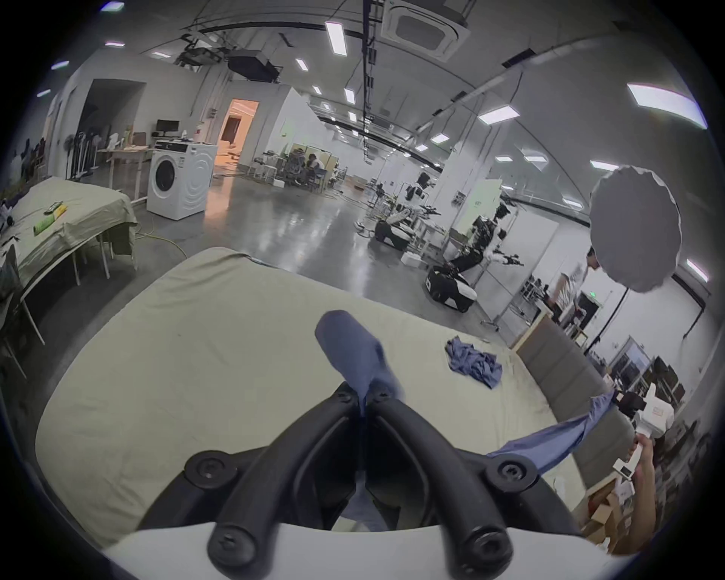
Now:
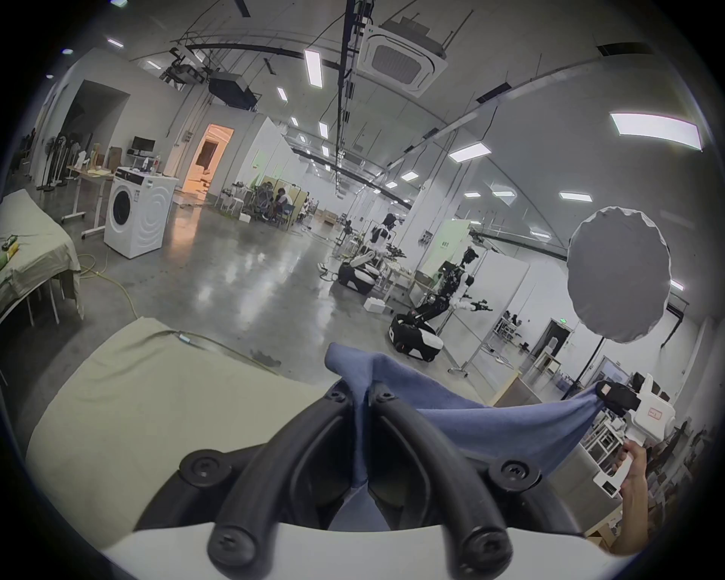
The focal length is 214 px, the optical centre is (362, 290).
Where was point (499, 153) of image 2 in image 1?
[528, 117]
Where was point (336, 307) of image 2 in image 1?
[375, 259]
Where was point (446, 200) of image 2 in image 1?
[477, 162]
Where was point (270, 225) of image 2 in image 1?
[303, 189]
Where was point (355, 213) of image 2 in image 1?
[385, 177]
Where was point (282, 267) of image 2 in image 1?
[320, 224]
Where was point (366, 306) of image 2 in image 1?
[403, 259]
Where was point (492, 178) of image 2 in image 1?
[523, 142]
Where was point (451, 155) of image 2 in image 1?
[481, 117]
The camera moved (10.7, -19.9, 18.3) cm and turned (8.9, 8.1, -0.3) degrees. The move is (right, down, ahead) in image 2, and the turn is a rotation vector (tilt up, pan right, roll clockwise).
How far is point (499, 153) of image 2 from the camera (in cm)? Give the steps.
In image 1: (528, 117)
Lens distortion: too large to triangulate
Depth ≈ 464.4 cm
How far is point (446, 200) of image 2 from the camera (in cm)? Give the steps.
In image 1: (477, 162)
Lens distortion: too large to triangulate
Depth ≈ 553.6 cm
